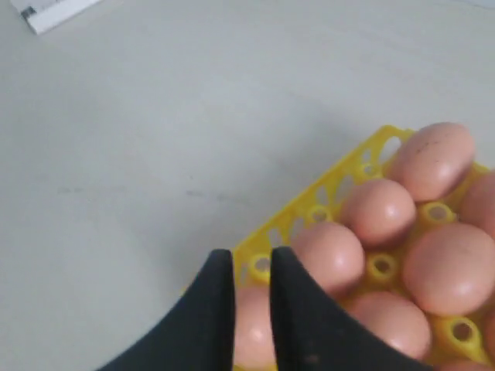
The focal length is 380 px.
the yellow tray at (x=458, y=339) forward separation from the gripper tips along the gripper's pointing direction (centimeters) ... 4
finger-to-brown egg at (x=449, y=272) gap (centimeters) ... 11
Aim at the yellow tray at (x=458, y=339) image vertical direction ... down
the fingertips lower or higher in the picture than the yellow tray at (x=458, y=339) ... higher
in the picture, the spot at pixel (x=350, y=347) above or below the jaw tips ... below
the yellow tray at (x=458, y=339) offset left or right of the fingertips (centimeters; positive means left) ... -10
